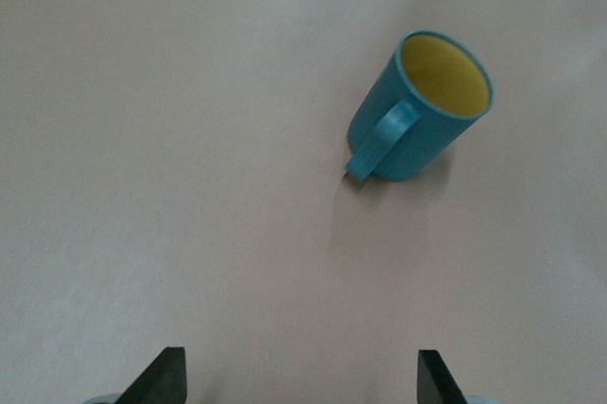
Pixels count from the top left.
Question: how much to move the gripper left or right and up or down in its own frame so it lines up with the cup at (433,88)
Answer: 93 mm to the right / 144 mm up

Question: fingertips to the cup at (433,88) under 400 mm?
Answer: yes

